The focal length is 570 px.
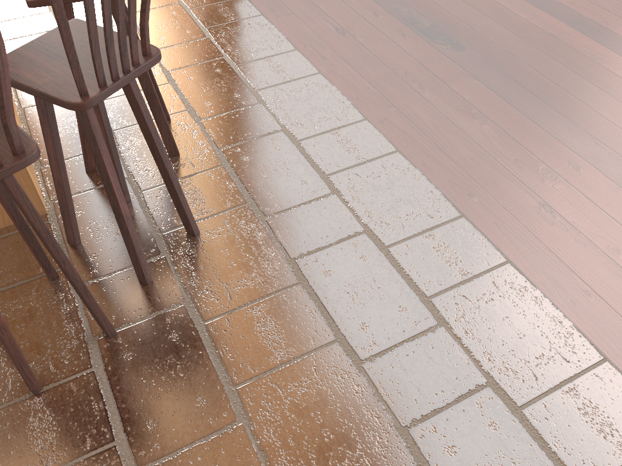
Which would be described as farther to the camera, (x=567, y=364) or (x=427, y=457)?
(x=567, y=364)

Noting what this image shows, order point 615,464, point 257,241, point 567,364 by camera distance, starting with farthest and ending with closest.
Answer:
point 257,241 → point 567,364 → point 615,464

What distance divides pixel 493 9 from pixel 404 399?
3.02m

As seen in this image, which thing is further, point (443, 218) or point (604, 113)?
point (604, 113)

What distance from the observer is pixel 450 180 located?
8.89ft

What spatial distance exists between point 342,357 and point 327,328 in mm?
136

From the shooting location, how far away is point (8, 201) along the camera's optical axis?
187cm

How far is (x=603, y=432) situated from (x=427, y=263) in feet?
2.82

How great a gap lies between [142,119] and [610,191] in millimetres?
2108

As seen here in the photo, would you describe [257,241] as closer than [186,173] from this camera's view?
Yes

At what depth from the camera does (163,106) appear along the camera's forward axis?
2.95 m

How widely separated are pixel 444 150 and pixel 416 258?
0.75 m

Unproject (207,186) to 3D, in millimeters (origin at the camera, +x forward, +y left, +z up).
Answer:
(2672, 487, 219)

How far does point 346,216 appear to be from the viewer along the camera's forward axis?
2541mm

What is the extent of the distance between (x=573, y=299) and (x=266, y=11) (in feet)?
9.05

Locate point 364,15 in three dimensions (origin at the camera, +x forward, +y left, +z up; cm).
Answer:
(384, -36, 147)

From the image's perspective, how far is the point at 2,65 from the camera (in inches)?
50.8

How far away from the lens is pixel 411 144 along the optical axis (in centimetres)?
289

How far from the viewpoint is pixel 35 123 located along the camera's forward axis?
3.00m

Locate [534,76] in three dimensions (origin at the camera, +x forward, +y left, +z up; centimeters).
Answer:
(333, -131, 92)

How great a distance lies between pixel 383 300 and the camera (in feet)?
7.32

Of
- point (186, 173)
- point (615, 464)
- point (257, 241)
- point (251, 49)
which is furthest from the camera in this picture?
point (251, 49)

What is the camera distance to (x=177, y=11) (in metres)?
3.87
